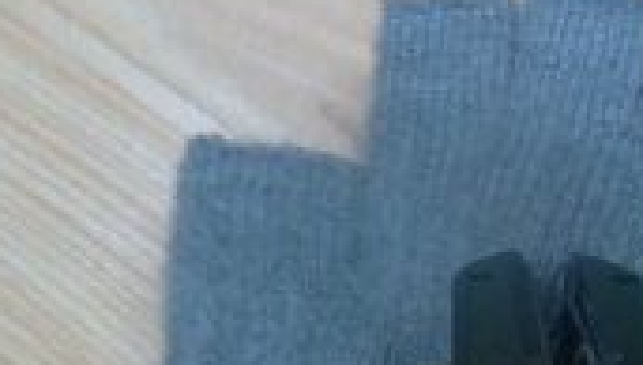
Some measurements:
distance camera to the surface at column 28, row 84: 18 centimeters
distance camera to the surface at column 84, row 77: 18 centimeters
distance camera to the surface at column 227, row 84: 17 centimeters
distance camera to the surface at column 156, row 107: 17 centimeters
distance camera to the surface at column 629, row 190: 11 centimeters
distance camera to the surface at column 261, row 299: 12 centimeters
